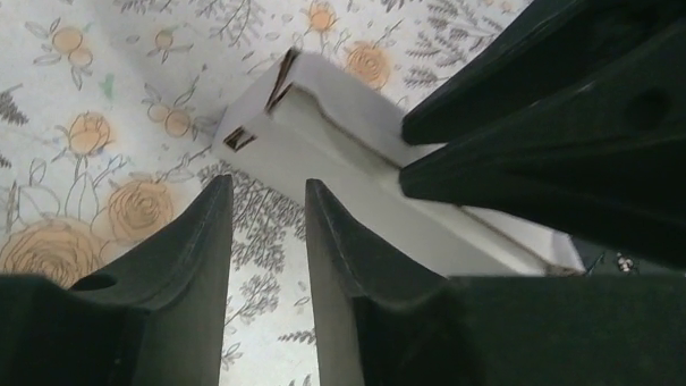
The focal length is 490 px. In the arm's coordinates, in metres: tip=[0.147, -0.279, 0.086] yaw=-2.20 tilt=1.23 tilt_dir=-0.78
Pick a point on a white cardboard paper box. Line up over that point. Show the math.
White cardboard paper box: at (307, 127)
Where the gripper would land: (205, 222)
Error right in the image ≈ 0.012 m
Error up in the image ≈ 0.021 m
Image right, in the arm's axes = (cos(yaw), sin(yaw)) = (cos(-2.20), sin(-2.20)) = (-0.589, -0.808)
Image up, in the arm's axes = (-sin(yaw), cos(yaw)) = (0.808, -0.589)
Move = error right × image right + error up × image up = 0.012 × (-0.589, -0.808) + 0.021 × (0.808, -0.589) = (0.010, -0.022) m
Goal = tip + move = (0.147, -0.279) + (0.010, -0.022) = (0.157, -0.301) m
Distance to move = √(0.010² + (-0.022)²) = 0.024 m
Lined up before moving (within 0.02 m)? 0.024 ≥ 0.02, so no
